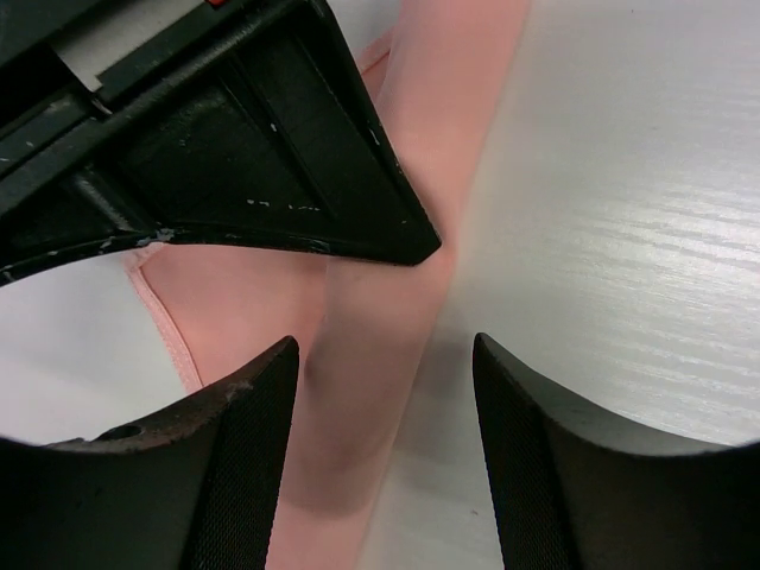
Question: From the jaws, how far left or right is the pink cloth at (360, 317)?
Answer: Left by 0.7 centimeters

